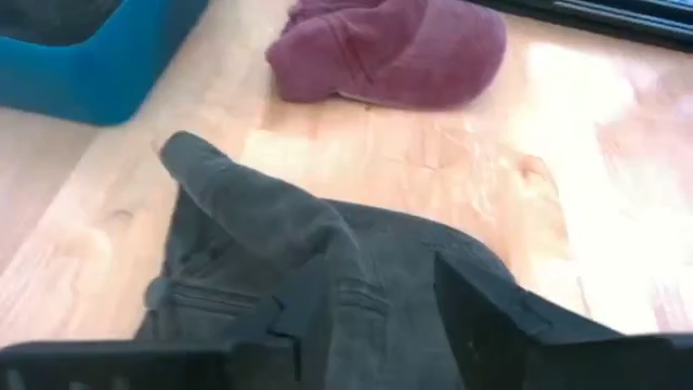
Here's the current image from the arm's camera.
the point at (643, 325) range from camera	218 mm.
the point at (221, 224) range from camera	173 mm.
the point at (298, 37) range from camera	240 mm.
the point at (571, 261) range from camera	234 mm.
